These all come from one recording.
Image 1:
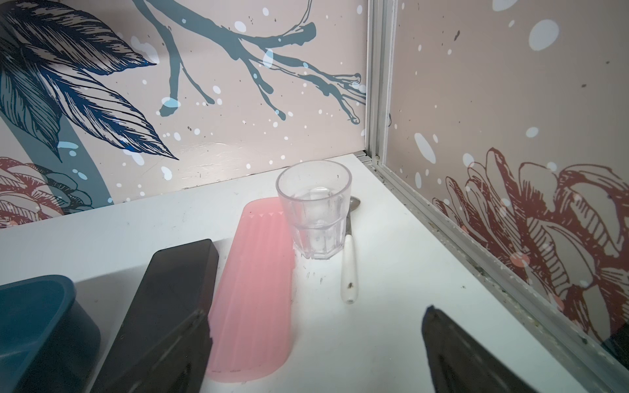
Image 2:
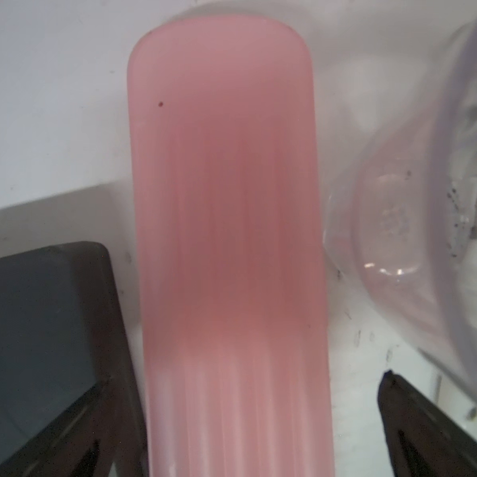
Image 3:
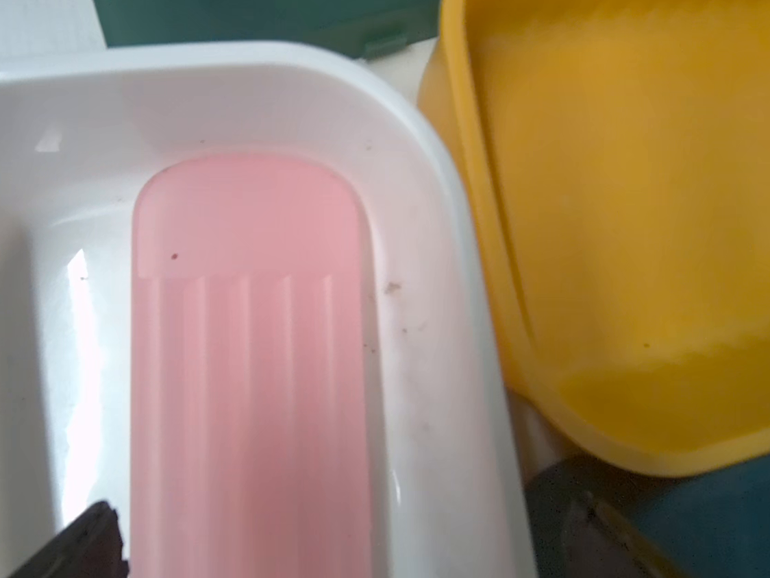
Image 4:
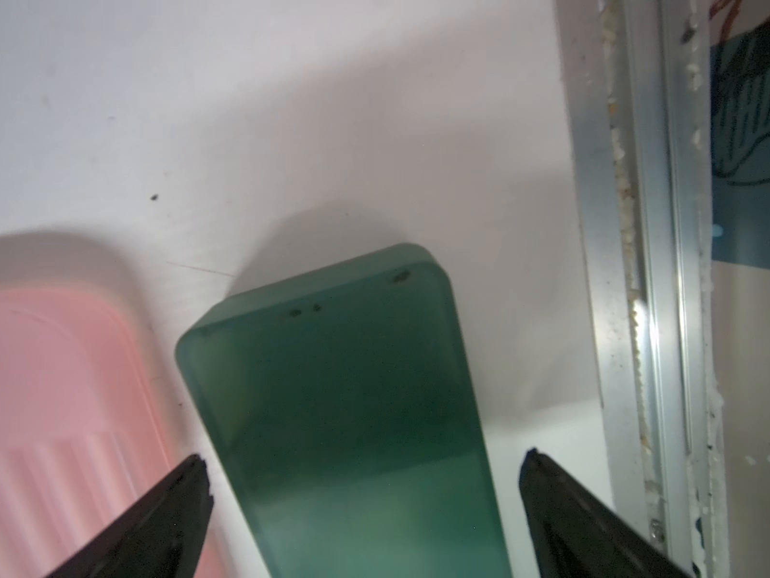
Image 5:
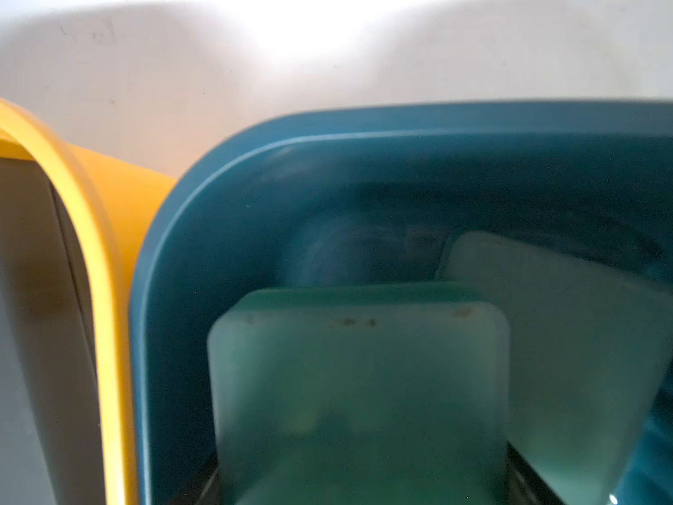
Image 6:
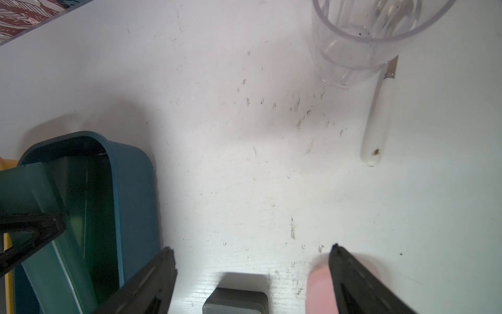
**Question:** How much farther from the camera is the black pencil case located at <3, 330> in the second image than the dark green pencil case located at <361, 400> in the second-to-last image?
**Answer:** 3.5 cm.

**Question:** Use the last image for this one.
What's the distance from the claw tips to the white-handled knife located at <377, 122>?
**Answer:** About 17.2 cm.

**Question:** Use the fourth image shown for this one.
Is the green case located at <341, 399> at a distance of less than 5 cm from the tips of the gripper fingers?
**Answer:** Yep.

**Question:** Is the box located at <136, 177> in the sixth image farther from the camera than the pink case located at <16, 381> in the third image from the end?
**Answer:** Yep.

